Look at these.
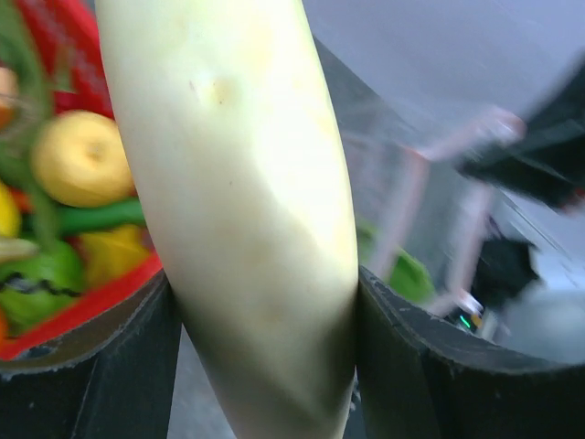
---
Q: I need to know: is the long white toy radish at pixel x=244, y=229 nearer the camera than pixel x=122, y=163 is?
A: Yes.
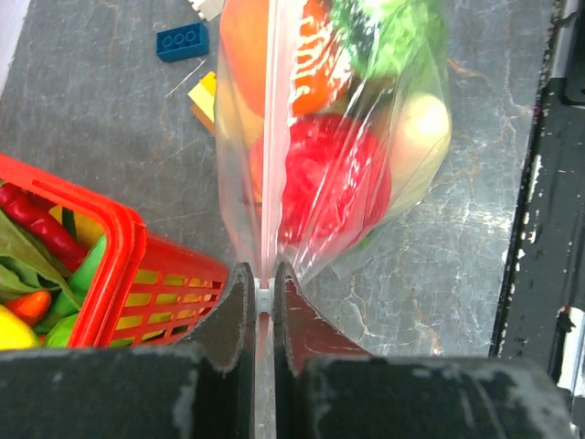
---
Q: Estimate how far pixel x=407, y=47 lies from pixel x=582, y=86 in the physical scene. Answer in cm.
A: 31.3
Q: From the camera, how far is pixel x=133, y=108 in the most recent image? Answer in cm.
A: 50.5
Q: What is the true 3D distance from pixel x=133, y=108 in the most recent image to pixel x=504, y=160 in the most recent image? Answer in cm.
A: 43.6
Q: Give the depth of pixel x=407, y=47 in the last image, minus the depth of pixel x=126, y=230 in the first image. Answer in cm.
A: -13.1
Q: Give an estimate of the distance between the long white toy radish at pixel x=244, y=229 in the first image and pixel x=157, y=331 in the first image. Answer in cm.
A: 3.4
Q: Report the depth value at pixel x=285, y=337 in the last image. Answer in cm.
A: 8.0
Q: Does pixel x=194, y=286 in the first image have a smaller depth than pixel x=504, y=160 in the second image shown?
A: Yes.
